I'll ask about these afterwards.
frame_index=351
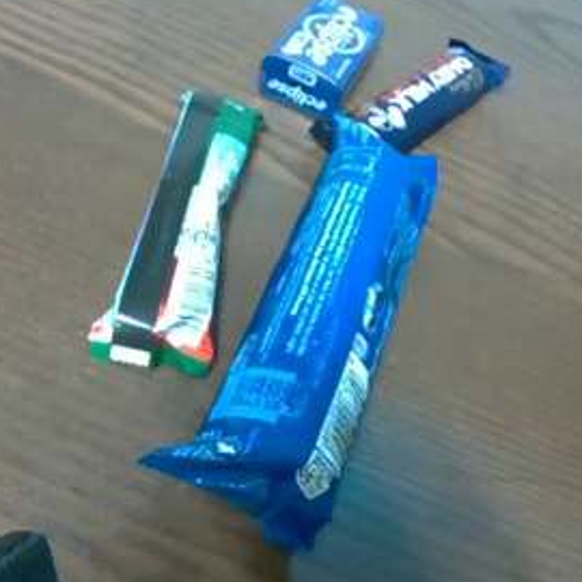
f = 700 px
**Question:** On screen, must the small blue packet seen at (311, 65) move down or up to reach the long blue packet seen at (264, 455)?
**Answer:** Down.

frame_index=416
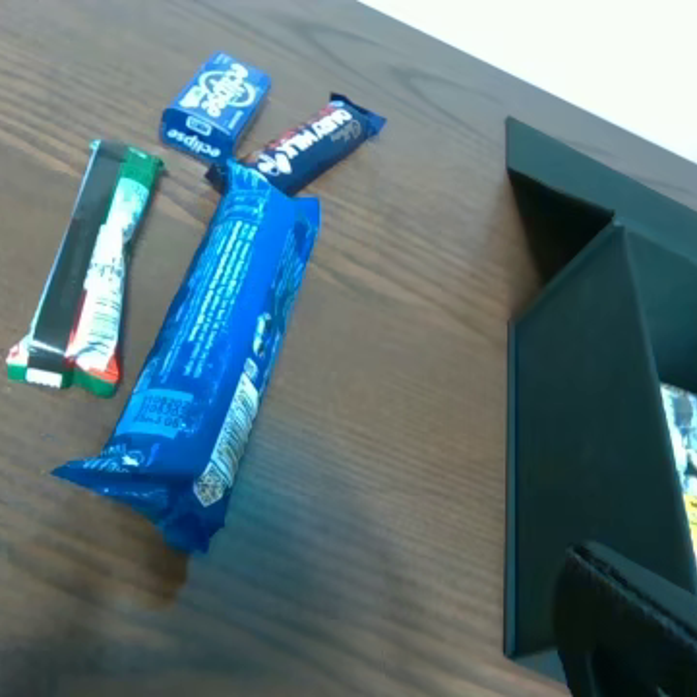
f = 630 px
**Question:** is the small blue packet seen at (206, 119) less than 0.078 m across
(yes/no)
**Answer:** Yes.

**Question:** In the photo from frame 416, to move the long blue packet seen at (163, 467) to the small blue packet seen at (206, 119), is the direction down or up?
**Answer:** Up.

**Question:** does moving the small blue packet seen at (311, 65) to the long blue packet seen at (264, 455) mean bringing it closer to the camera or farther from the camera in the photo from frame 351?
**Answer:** Closer.

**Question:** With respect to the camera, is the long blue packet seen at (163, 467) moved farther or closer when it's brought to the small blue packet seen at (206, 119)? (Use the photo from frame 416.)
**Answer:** Farther.

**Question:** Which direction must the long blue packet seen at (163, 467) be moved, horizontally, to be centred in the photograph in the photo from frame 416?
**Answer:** Right.

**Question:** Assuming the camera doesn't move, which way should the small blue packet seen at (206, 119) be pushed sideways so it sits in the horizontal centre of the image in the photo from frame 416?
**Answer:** Right.

